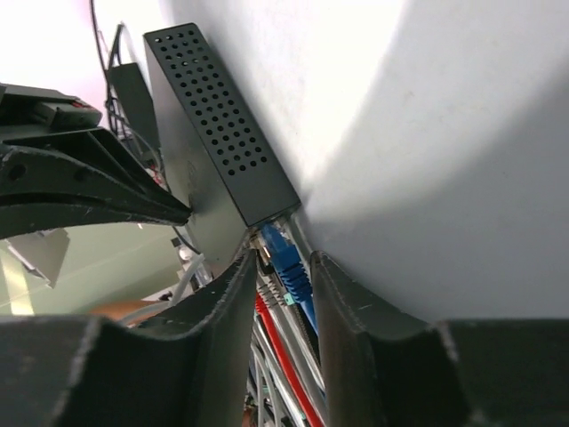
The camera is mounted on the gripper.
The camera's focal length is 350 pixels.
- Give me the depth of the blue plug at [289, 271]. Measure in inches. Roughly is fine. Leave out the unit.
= 6
